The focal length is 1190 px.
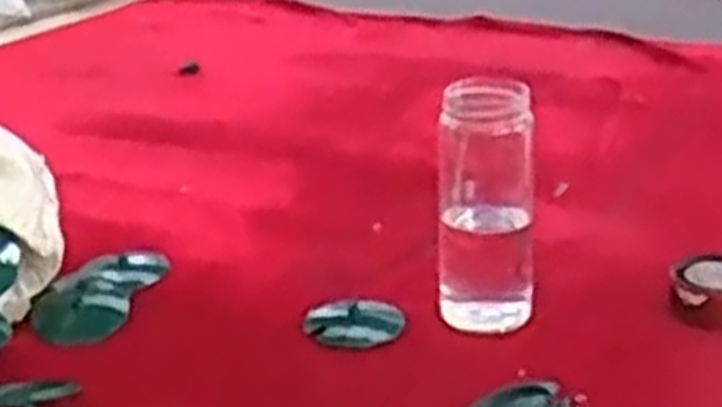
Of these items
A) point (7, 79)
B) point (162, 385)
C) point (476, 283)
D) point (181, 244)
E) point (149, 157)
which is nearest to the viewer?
point (162, 385)

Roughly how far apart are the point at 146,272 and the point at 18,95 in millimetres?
634

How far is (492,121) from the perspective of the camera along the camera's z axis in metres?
0.866

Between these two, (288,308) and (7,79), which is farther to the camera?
(7,79)

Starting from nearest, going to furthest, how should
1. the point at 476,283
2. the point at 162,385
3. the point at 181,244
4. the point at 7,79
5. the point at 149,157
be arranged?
1. the point at 162,385
2. the point at 476,283
3. the point at 181,244
4. the point at 149,157
5. the point at 7,79

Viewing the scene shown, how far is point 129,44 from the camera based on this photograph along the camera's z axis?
174.0 centimetres

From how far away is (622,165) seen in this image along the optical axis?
3.781 ft

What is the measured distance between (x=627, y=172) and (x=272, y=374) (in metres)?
0.438

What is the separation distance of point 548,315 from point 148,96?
0.878m

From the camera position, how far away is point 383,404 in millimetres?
830

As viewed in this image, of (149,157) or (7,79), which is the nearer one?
(149,157)

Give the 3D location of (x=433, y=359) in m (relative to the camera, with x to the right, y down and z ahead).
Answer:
(0.054, 0.115, 0.881)

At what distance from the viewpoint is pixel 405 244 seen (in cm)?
101.4

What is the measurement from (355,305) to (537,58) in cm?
73.5

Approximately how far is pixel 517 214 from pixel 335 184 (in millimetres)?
346

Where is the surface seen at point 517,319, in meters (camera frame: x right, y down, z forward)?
(0.119, 0.089, 0.916)

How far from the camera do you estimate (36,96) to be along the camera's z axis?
1587mm

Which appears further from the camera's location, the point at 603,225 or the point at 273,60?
the point at 273,60

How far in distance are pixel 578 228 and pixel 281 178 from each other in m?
0.356

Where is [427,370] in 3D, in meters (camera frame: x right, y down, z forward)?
(0.048, 0.121, 0.868)

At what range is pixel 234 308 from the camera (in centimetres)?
97.8

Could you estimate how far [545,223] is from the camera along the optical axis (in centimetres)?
109.1

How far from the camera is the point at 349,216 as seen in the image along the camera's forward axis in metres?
1.115
